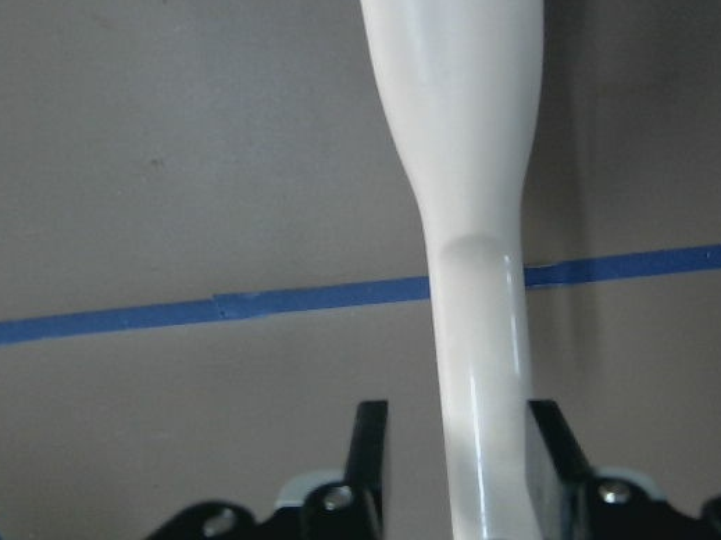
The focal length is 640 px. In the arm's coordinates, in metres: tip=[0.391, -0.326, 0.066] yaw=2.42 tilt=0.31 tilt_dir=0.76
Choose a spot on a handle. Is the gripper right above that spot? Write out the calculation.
Handle: pixel (448, 82)
Where the gripper would land: (458, 443)
Offset right in the picture ≈ -0.004 m
Offset up in the picture ≈ 0.089 m
Picture right, in the arm's axes = (cos(yaw), sin(yaw)) = (cos(2.42), sin(2.42)) = (-0.751, 0.661)
Picture up, in the arm's axes = (-sin(yaw), cos(yaw)) = (-0.661, -0.751)
Move = offset right * picture right + offset up * picture up = -0.004 * (-0.751, 0.661) + 0.089 * (-0.661, -0.751) = (-0.056, -0.069) m
Goal = tip + move = (0.391, -0.326) + (-0.056, -0.069) = (0.335, -0.395) m
Length of the move = sqrt((-0.056)^2 + (-0.069)^2) = 0.089 m
Lined up (within 0.02 m)? 0.089 >= 0.02, so no
